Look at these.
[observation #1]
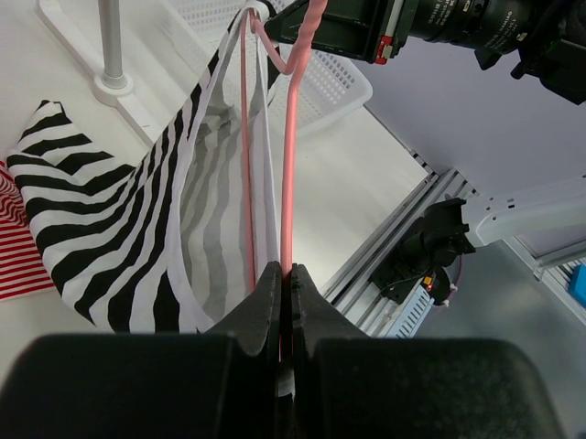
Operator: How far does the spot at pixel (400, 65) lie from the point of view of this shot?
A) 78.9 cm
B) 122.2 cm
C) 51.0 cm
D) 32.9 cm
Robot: A)
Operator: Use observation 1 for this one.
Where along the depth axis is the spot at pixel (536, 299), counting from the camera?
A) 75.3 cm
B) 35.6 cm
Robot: A)
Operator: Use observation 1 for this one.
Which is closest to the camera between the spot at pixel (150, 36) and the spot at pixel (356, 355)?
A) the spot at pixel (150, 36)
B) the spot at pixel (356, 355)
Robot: B)
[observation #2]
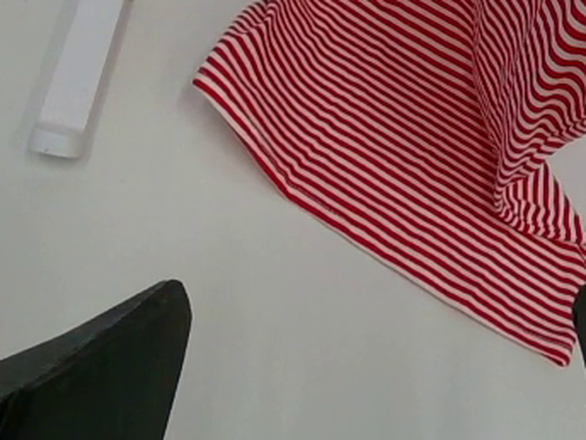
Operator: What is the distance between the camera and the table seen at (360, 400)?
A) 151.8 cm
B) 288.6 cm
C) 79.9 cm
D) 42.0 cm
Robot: D)
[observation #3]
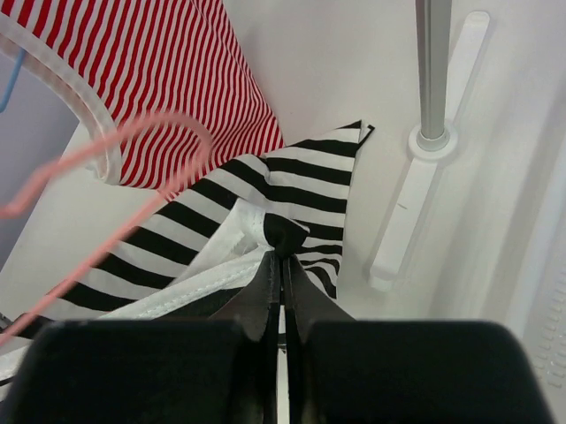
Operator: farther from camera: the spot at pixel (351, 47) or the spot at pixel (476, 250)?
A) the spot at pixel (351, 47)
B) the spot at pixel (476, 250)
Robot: A)
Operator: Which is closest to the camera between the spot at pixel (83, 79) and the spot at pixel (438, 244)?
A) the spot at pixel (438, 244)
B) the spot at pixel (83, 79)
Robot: B)
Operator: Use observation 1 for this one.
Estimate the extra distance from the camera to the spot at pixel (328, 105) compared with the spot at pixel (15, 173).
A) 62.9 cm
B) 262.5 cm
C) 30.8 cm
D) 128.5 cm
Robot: C)
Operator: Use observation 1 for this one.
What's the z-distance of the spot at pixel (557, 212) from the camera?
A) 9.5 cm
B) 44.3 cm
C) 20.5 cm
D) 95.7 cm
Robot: B)
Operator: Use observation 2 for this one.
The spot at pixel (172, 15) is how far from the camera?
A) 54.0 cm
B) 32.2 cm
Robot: A)
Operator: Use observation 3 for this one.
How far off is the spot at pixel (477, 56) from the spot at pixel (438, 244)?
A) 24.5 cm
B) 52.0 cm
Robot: A)
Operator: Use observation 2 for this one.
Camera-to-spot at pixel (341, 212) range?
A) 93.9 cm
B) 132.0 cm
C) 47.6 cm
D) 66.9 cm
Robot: C)
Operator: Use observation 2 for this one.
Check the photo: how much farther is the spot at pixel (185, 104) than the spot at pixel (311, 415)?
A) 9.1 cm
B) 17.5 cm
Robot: A)
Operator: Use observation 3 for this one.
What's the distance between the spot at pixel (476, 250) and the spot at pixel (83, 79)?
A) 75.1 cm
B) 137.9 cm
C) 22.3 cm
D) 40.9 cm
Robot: D)
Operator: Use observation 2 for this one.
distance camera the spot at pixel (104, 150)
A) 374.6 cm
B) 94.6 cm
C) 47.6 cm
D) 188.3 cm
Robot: C)
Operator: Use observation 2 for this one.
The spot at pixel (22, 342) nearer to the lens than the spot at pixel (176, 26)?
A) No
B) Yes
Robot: B)
